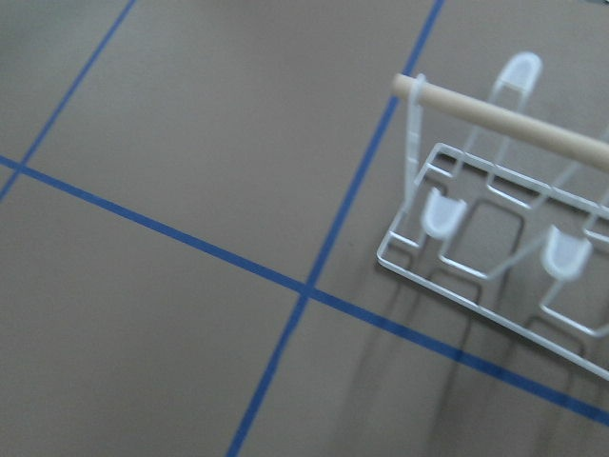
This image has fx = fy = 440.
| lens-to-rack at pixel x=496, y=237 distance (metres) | 0.393 |
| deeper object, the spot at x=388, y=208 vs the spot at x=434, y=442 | spot at x=388, y=208 |
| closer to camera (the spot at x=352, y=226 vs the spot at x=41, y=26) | spot at x=352, y=226 |
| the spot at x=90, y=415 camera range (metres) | 0.406 |
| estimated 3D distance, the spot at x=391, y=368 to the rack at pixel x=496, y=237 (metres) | 0.149 |
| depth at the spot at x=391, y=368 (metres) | 0.371 |
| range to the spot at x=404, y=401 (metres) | 0.360 |
